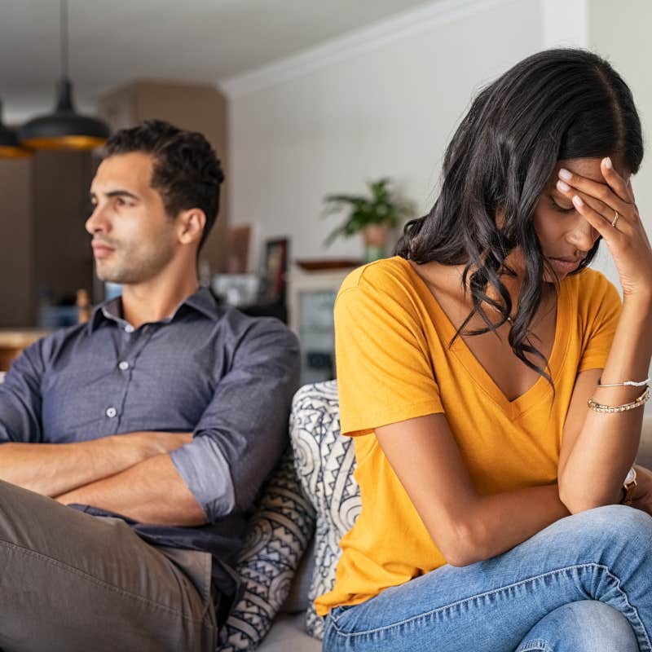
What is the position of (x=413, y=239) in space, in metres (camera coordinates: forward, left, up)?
(1.46, -0.13, 0.13)

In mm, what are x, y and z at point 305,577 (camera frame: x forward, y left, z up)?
(1792, 38, -454)

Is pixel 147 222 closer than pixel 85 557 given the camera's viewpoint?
No

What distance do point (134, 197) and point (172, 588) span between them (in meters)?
0.86

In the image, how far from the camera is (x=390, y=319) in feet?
4.39

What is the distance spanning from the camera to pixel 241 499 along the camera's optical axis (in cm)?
171

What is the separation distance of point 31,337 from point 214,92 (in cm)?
311

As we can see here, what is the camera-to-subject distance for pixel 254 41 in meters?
6.12

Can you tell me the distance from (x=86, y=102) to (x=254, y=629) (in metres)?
7.15

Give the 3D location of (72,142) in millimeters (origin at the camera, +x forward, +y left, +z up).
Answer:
(4578, 1168, 848)

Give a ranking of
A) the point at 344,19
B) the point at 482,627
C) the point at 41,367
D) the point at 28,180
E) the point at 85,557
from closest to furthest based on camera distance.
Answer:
the point at 482,627
the point at 85,557
the point at 41,367
the point at 344,19
the point at 28,180

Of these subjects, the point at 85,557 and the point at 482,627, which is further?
the point at 85,557

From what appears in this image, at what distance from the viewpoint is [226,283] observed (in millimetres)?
6641

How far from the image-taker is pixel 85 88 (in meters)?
7.63

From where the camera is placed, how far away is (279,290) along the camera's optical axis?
6672mm

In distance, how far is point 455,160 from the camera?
1358 mm

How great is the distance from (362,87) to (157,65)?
162 centimetres

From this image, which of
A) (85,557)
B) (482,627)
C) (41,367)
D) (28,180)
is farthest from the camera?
(28,180)

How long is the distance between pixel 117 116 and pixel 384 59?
8.55ft

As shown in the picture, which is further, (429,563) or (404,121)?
(404,121)

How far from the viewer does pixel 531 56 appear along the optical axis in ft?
4.33

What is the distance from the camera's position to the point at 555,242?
4.34 feet

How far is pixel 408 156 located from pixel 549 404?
4.39m
